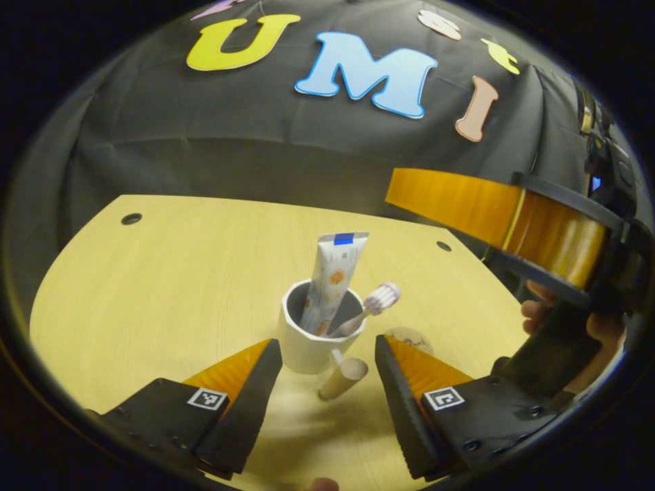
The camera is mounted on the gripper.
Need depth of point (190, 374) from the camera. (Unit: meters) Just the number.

0.187

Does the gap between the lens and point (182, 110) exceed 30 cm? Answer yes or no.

Yes.

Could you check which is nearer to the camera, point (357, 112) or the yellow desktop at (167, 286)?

yellow desktop at (167, 286)

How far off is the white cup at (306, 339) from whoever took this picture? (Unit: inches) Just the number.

7.3

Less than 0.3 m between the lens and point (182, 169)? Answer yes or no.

No.

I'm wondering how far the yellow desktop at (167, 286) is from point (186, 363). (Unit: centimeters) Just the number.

15.9

